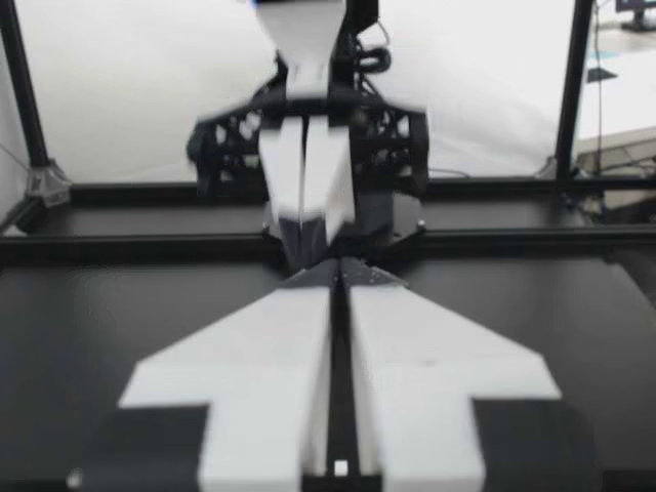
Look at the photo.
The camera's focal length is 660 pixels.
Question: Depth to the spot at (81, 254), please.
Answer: ~78 cm

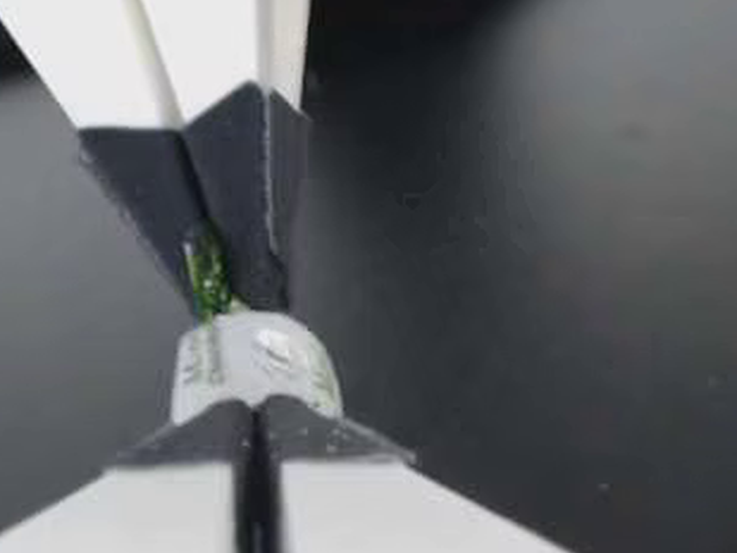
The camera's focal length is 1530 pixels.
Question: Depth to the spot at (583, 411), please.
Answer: ~41 cm

